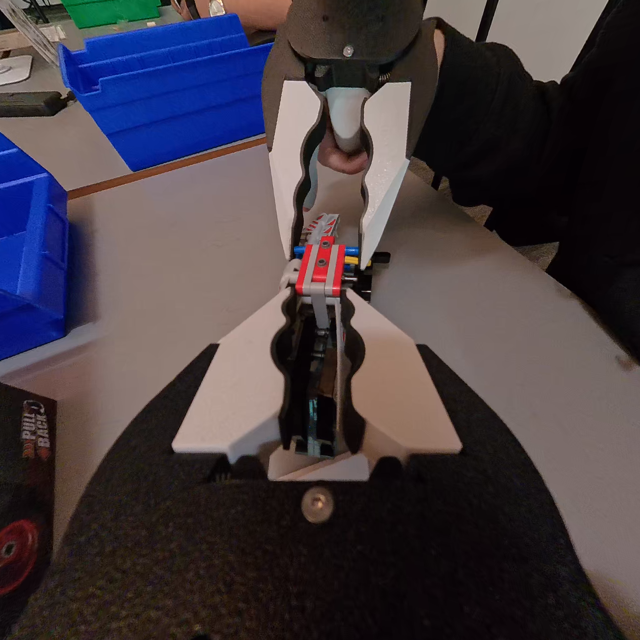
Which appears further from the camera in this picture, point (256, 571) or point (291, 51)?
point (291, 51)

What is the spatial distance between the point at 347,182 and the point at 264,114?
0.698ft

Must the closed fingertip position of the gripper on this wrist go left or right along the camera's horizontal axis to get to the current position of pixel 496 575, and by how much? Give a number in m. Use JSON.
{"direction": "right", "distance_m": 0.028}

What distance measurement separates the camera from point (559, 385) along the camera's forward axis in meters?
0.202

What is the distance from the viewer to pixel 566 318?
0.760 feet

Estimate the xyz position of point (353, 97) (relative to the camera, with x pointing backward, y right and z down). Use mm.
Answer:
(-171, 21, -142)

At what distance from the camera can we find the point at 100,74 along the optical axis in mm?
430

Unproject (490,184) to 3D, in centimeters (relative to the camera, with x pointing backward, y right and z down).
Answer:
(-28.0, 17.8, -14.1)

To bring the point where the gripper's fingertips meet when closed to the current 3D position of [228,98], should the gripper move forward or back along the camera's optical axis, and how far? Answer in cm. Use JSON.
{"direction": "forward", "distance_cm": 22.5}

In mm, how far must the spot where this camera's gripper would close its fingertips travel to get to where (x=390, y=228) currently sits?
192

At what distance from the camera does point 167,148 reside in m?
0.389

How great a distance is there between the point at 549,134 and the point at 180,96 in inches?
16.72

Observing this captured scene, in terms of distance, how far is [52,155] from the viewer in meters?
0.429

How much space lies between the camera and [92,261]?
295 mm

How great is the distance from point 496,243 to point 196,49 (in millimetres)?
586

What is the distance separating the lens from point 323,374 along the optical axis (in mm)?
150

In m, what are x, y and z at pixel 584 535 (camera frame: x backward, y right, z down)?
(-0.155, 0.153, 0.125)

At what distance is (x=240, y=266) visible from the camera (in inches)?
11.08

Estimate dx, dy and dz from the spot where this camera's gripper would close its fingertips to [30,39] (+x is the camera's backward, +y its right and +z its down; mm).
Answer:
(-466, -668, -631)

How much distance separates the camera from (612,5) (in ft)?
1.297

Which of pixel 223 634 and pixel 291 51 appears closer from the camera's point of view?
pixel 223 634

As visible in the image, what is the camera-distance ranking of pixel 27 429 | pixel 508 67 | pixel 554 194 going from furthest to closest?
1. pixel 554 194
2. pixel 508 67
3. pixel 27 429

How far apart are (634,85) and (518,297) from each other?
16.0 cm

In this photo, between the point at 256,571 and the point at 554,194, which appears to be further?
the point at 554,194

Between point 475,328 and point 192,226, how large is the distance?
1.053ft

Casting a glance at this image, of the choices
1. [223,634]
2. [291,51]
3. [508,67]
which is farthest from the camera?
[508,67]

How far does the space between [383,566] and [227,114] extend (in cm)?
50.8
